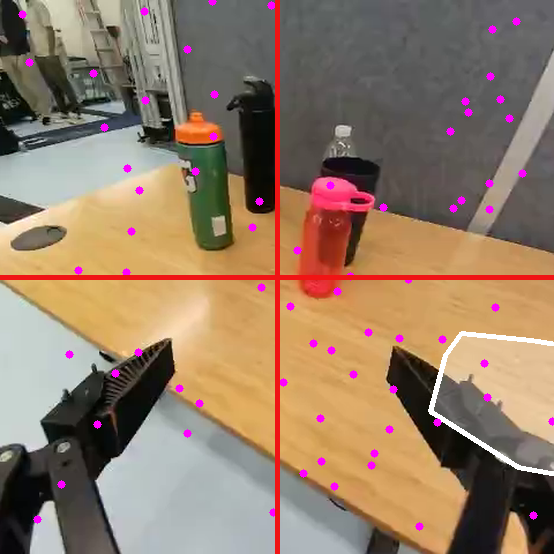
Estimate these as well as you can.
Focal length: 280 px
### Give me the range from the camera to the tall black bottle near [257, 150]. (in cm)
55.8

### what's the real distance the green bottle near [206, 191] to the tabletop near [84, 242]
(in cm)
27.8

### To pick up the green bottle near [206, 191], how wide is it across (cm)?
7.1

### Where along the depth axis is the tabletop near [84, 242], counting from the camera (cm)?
52.8

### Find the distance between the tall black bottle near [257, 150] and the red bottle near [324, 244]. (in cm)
30.5

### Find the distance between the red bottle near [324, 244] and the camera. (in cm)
37.5

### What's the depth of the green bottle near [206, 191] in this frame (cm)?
44.7

